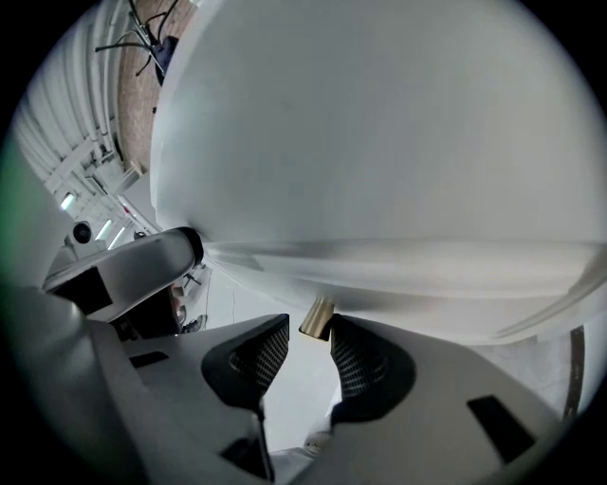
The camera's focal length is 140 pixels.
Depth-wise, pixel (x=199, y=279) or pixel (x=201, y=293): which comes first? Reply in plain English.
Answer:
Of pixel (x=199, y=279) and pixel (x=201, y=293), the shallower in depth is pixel (x=201, y=293).
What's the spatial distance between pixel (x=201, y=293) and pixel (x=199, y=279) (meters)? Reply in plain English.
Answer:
Taking depth into account, pixel (x=201, y=293) and pixel (x=199, y=279) are 0.30 m apart.
